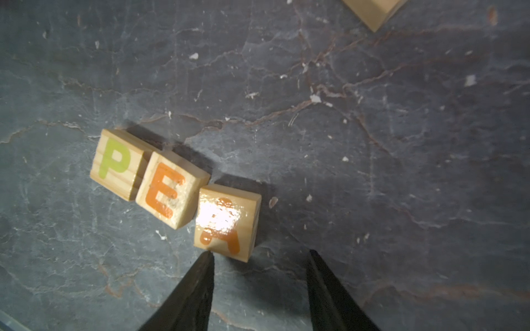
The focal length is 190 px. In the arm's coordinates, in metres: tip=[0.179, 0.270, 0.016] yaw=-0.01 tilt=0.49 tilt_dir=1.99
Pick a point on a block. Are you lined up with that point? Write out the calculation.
Block: pixel (226, 222)
Going straight down, the gripper lands at: (265, 257)
Error right in the image ≈ -0.017 m
Error up in the image ≈ 0.022 m
Image right, in the arm's axes = (cos(yaw), sin(yaw)) = (cos(-0.01), sin(-0.01)) = (1.000, -0.010)
Image up, in the arm's axes = (-sin(yaw), cos(yaw)) = (0.010, 1.000)
Move = error right · image right + error up · image up = -0.017 · (1.000, -0.010) + 0.022 · (0.010, 1.000) = (-0.017, 0.022) m
New position = tip + move = (0.179, 0.270) + (-0.017, 0.022) = (0.162, 0.292) m
Distance to move = √((-0.017)² + 0.022²) = 0.028 m
Lined up (within 0.02 m)? 0.028 ≥ 0.02, so no
